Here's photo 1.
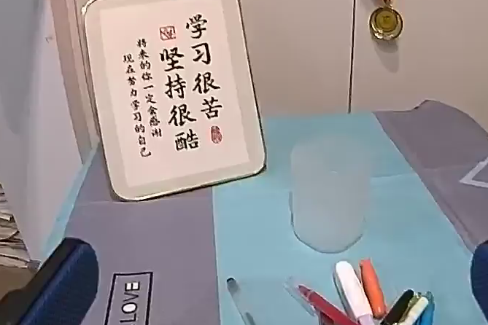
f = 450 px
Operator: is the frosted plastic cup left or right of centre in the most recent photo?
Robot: right
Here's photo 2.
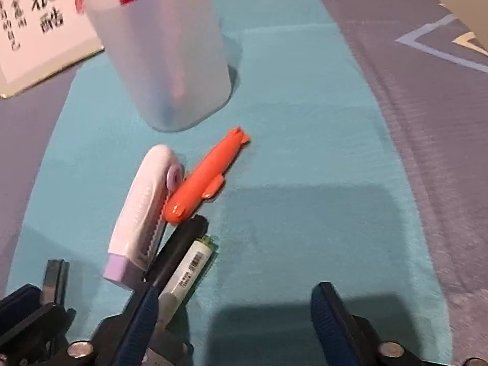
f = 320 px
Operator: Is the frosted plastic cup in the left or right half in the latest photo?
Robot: left
